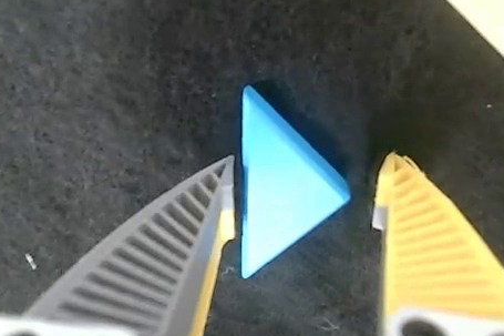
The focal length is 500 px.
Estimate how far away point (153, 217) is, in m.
0.099
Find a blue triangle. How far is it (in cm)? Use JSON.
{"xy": [279, 185], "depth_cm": 11.5}
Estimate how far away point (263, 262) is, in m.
0.123
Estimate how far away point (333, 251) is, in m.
0.125
